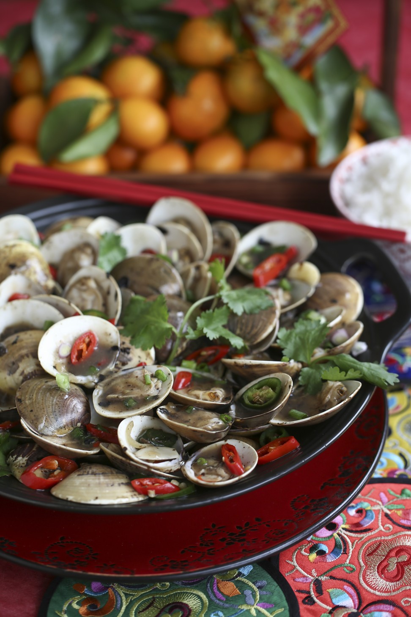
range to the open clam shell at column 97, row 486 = 13.9 inches
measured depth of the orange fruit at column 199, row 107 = 22.7 inches
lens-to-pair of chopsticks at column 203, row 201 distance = 20.1 inches
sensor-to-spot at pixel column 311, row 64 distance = 23.5 inches
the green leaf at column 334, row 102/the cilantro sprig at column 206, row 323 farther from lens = the green leaf
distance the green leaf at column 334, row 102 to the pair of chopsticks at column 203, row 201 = 5.3 inches
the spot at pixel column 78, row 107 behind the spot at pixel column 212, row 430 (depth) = 7.6 inches
